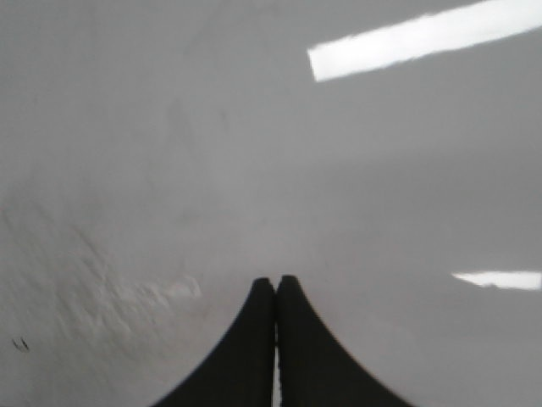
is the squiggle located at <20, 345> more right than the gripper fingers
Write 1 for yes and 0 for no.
0

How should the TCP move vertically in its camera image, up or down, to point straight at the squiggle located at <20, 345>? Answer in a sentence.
For the fingers to point right at the squiggle located at <20, 345>, the wrist-cam view says move down.

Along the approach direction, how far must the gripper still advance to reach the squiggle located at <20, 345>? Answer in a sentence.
The along-axis distance from the fingertips to the squiggle located at <20, 345> works out to 16.0 cm.

